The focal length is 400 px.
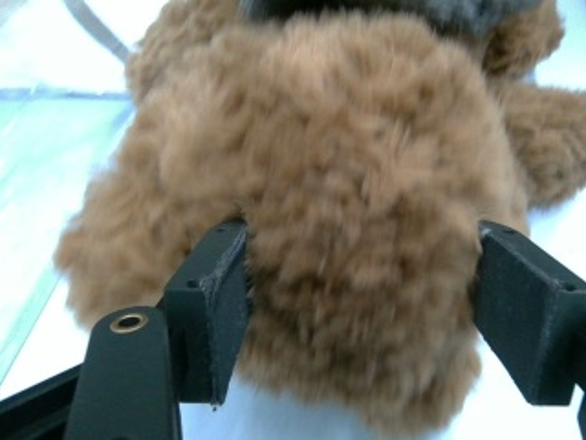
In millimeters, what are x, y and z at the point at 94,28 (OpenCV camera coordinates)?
(-107, -104, 223)

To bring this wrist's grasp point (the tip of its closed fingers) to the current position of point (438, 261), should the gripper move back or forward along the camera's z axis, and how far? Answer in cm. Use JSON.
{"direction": "back", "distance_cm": 2.6}

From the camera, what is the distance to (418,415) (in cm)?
9.9

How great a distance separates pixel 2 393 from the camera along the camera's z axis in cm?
19.5

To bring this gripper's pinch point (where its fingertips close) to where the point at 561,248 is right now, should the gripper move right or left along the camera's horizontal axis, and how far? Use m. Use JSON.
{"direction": "right", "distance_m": 0.112}

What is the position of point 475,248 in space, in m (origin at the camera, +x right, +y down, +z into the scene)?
(0.041, 0.006, 0.087)

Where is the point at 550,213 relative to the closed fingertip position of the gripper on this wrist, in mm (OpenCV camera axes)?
(113, -11, 81)

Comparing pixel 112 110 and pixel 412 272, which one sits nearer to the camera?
pixel 412 272

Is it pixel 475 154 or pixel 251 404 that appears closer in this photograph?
pixel 475 154

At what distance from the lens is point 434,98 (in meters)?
0.091

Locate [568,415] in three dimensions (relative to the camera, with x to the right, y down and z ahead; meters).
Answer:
(0.108, 0.077, 0.147)

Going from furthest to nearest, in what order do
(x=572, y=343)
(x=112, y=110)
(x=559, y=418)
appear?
(x=112, y=110) → (x=559, y=418) → (x=572, y=343)

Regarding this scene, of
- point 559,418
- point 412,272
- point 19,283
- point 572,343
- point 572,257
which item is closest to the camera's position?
point 572,343

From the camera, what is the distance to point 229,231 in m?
0.090

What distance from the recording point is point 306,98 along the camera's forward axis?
0.091 metres

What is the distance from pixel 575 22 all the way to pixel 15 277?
0.393 meters

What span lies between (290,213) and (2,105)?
1.078 ft

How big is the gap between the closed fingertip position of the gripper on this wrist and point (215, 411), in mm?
107

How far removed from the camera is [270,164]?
91mm

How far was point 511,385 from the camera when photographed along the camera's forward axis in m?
0.156

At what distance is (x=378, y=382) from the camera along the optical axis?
0.309ft

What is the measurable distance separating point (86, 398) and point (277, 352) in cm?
5.3

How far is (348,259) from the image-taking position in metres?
0.087

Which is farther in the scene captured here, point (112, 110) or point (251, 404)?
point (112, 110)

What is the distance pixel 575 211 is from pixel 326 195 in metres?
0.172

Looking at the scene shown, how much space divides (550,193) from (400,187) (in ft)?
0.415

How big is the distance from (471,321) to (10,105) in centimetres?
35.9
